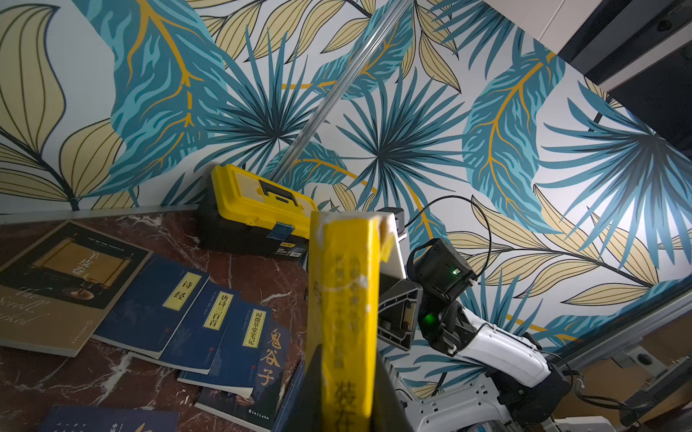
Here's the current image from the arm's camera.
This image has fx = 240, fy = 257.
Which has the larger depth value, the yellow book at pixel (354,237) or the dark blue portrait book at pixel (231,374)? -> dark blue portrait book
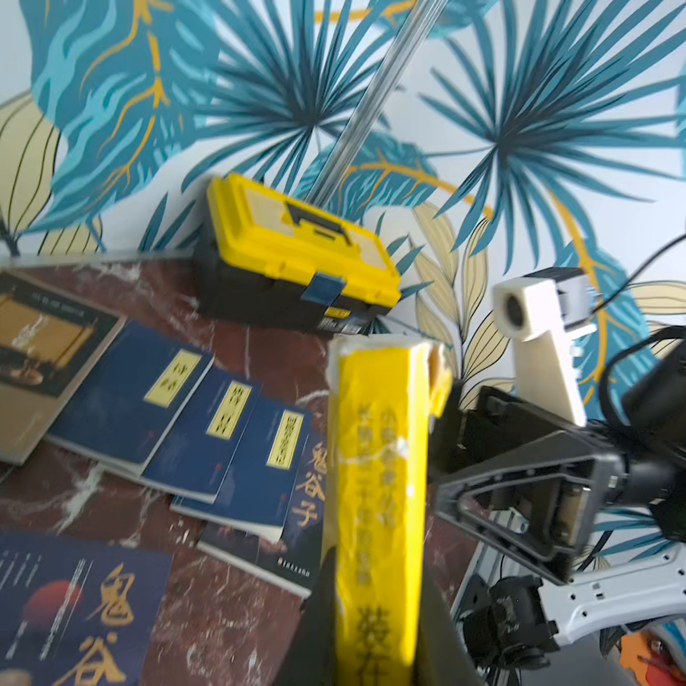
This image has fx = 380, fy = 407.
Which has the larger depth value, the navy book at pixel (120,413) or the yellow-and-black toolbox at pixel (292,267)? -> yellow-and-black toolbox
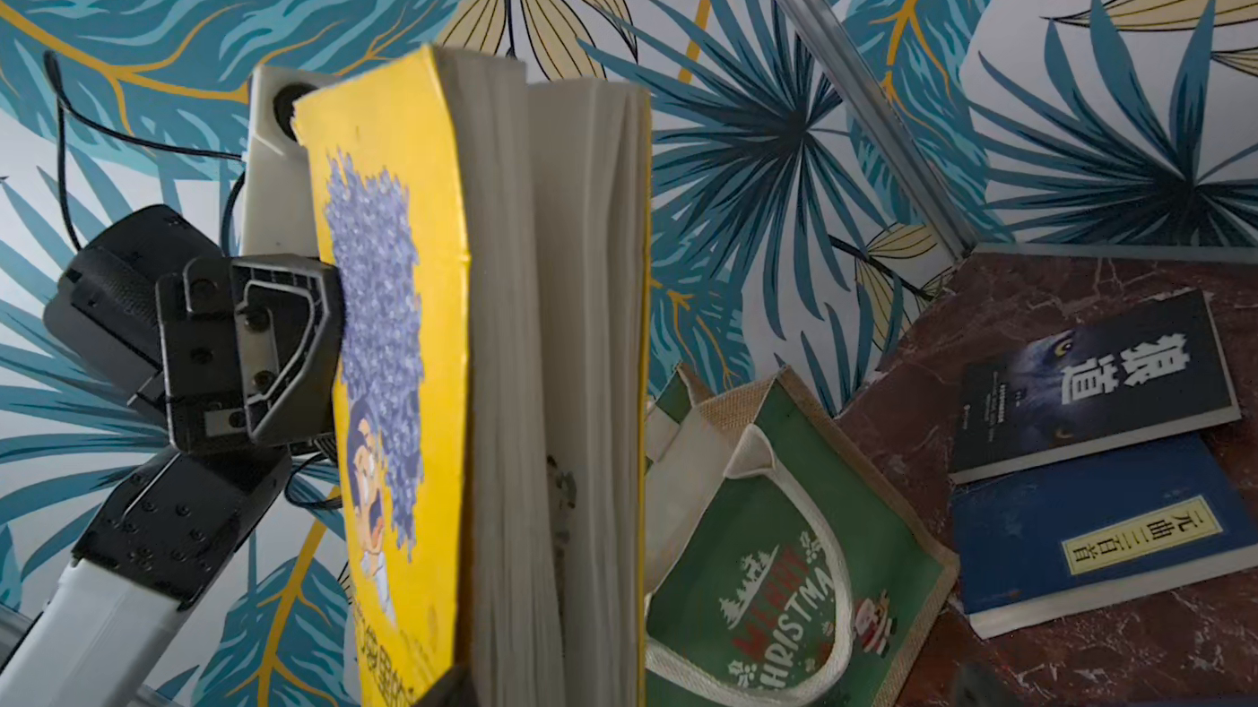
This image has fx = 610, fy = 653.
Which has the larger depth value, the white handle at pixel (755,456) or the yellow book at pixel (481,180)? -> white handle
